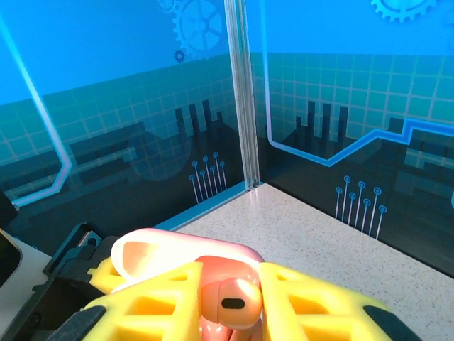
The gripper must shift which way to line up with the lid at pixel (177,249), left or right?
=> Looks like left.
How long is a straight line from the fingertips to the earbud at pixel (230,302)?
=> Approximately 1.1 centimeters.
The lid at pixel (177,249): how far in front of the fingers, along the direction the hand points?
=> Around 1.0 centimeters to go.
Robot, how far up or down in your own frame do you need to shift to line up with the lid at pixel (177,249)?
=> Around 0.3 centimeters up, I think.
